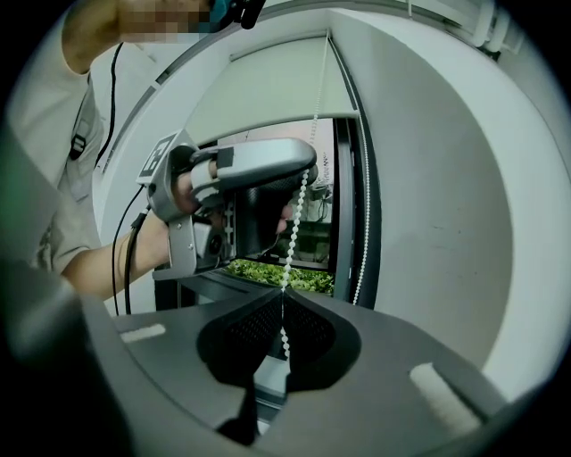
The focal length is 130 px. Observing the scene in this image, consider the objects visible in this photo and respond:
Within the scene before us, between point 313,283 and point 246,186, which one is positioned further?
point 313,283

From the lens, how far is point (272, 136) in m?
0.33

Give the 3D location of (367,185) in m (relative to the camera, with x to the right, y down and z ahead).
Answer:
(0.168, -0.085, 0.254)

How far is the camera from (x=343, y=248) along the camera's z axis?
286 millimetres

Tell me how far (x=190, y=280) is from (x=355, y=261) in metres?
0.50

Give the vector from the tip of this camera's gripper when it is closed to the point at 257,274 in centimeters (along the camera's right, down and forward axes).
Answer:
(-16.8, 23.2, 64.7)

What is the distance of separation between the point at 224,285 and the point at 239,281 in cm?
5.3

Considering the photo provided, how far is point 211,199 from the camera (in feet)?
0.35

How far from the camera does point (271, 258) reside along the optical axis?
2.167ft

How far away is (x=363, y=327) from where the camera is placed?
0.161 ft

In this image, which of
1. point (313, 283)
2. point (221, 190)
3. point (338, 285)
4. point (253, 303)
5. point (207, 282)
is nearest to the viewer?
point (253, 303)

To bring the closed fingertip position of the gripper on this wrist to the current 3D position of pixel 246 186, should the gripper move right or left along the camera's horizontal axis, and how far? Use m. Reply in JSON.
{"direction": "left", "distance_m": 0.026}

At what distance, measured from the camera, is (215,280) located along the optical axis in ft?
1.15

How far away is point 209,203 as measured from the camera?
10.8cm

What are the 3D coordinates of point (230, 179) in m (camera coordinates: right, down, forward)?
(-0.042, -0.034, 0.094)

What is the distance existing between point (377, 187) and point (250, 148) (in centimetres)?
26.5

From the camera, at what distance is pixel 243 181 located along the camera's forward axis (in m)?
0.10

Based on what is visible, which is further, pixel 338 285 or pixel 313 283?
pixel 313 283

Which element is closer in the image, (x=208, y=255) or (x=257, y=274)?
(x=208, y=255)

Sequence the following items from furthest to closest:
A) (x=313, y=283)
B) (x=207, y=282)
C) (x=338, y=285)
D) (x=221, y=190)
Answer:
(x=313, y=283) → (x=207, y=282) → (x=338, y=285) → (x=221, y=190)

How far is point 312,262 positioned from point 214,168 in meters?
0.60

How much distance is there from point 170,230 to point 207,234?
0.121ft

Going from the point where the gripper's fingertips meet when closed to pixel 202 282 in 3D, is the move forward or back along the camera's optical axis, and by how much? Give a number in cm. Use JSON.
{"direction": "forward", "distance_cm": 25.8}

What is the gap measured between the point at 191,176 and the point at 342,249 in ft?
0.96

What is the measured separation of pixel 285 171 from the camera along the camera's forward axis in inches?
3.89

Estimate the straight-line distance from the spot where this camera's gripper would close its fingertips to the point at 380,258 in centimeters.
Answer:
22.1

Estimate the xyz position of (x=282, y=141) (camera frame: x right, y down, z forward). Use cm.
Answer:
(-0.4, -6.4, 9.3)
